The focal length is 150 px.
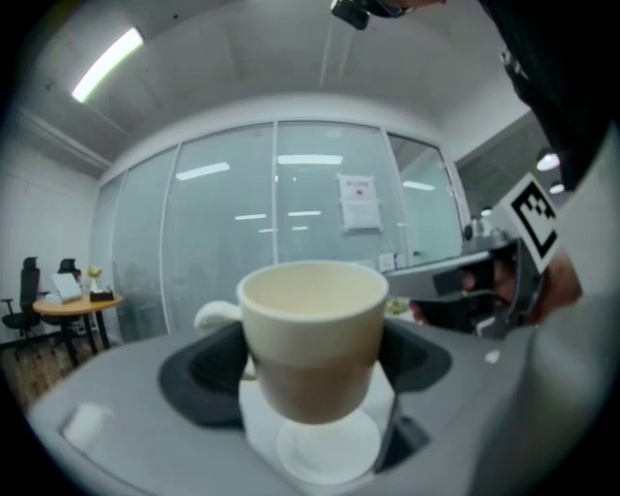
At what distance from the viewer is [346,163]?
1.114 metres

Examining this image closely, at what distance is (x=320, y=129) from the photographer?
3.709 feet

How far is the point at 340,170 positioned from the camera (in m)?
1.103

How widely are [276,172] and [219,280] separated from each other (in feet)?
3.060

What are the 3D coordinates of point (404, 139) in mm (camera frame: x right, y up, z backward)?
(1052, 1250, -1252)

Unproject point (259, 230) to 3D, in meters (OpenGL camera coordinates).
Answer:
(-0.378, 0.145, -1.013)

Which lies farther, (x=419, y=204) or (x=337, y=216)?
(x=419, y=204)

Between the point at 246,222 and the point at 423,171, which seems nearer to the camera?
the point at 246,222

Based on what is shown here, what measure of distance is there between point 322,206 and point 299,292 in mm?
1036

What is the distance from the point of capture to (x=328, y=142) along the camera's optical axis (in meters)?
1.122

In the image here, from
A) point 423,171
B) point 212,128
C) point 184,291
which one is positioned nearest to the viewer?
point 184,291

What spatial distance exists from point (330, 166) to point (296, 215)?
1.700ft

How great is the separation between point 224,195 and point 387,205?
1.324 m

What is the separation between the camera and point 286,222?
1.032 metres

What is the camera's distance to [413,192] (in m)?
1.554

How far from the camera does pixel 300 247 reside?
1.025 metres

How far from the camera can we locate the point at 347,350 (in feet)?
0.161

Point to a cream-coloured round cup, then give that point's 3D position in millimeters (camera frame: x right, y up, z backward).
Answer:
(313, 329), at (1, -27, -46)
